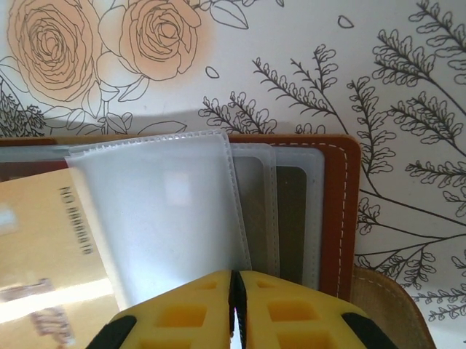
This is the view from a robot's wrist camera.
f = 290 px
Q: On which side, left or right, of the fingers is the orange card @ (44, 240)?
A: left
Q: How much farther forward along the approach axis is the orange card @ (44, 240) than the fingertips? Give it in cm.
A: around 0.7 cm
